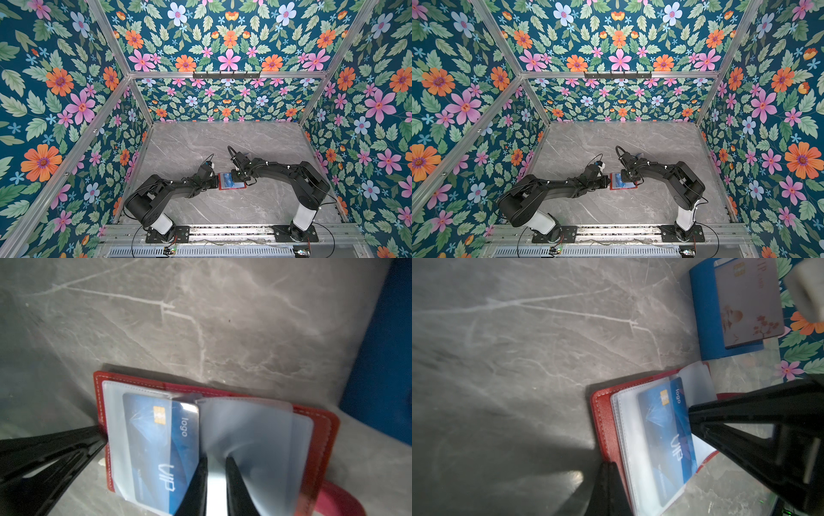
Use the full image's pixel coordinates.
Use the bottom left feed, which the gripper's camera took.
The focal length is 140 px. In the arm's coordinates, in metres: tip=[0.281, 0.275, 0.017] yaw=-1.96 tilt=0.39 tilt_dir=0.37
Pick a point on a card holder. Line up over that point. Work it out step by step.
Card holder: pixel (99, 401)
Spot straight below the gripper: (213, 465)
Offset right in the picture ≈ -0.090 m
Offset up in the picture ≈ 0.033 m
Picture right, in the arm's axes = (cos(yaw), sin(yaw)) = (cos(-1.96), sin(-1.96)) = (-0.379, -0.925)
Picture up, in the arm's axes = (-sin(yaw), cos(yaw)) = (0.925, -0.379)
Move = offset right × picture right + offset up × picture up = -0.090 × (-0.379, -0.925) + 0.033 × (0.925, -0.379) = (0.065, 0.071) m
Goal = tip + move = (0.281, 0.275) + (0.065, 0.071) = (0.346, 0.346) m
Distance to move = √(0.065² + 0.071²) = 0.096 m
Lined up before the move (within 0.02 m)? 0.096 ≥ 0.02, so no
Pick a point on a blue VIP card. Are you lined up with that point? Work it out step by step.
Blue VIP card: pixel (156, 448)
Spot straight below the gripper: (213, 465)
Offset right in the picture ≈ -0.040 m
Offset up in the picture ≈ 0.007 m
Picture right, in the arm's axes = (cos(yaw), sin(yaw)) = (cos(-1.96), sin(-1.96)) = (-0.379, -0.925)
Picture up, in the arm's axes = (-sin(yaw), cos(yaw)) = (0.925, -0.379)
Move = offset right × picture right + offset up × picture up = -0.040 × (-0.379, -0.925) + 0.007 × (0.925, -0.379) = (0.022, 0.034) m
Goal = tip + move = (0.281, 0.275) + (0.022, 0.034) = (0.303, 0.309) m
Distance to move = √(0.022² + 0.034²) = 0.040 m
Lined up (within 0.02 m)? 0.040 ≥ 0.02, so no
